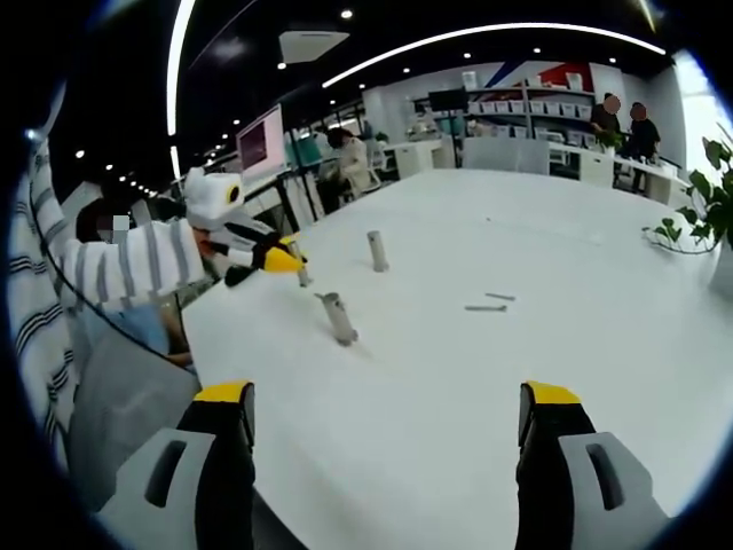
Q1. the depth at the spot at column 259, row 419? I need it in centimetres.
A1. 19.9 centimetres

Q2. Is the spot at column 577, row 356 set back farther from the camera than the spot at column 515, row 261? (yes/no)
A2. no

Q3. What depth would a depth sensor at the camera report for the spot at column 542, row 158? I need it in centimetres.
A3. 75.7 centimetres

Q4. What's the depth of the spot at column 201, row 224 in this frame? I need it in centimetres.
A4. 23.6 centimetres

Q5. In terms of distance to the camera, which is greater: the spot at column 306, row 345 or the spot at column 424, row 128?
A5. the spot at column 424, row 128

